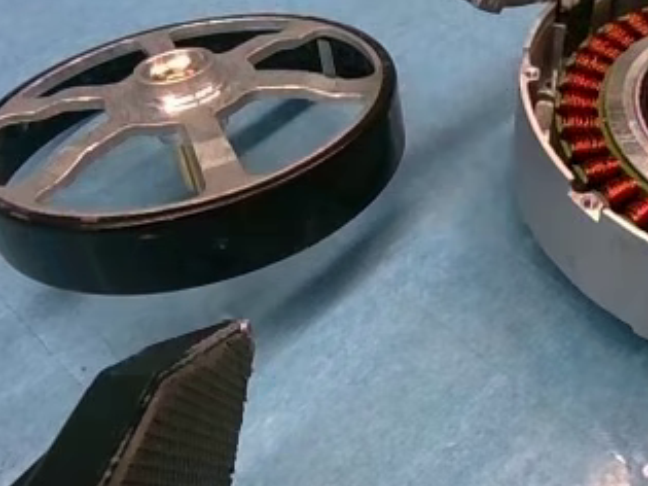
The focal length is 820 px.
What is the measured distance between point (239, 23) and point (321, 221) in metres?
0.062

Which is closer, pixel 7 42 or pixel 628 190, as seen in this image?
pixel 628 190

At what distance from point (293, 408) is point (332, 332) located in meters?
0.017

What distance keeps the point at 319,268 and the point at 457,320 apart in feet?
0.097

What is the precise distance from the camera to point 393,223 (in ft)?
0.558

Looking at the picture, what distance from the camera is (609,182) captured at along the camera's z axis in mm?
142

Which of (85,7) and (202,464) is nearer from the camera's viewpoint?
(202,464)

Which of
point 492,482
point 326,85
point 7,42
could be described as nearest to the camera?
point 492,482

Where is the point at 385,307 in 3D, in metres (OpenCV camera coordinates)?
(0.012, 0.013, 0.157)

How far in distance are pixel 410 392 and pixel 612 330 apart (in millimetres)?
41

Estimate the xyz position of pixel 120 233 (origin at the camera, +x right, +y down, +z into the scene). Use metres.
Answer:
(-0.031, -0.001, 0.133)

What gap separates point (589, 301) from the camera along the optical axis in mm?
156

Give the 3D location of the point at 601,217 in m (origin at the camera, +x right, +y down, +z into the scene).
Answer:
(0.048, -0.004, 0.134)

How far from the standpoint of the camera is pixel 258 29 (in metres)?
0.183

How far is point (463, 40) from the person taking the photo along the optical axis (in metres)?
0.210

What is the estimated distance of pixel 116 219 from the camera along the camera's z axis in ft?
0.438

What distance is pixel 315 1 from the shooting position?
23.5 cm

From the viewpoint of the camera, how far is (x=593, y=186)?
5.59 inches

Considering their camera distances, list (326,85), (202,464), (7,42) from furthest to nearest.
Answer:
(7,42), (326,85), (202,464)

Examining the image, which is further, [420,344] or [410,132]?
[410,132]

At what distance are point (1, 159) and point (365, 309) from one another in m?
0.073

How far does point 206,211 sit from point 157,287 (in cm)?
1.7

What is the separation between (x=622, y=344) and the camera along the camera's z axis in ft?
0.487
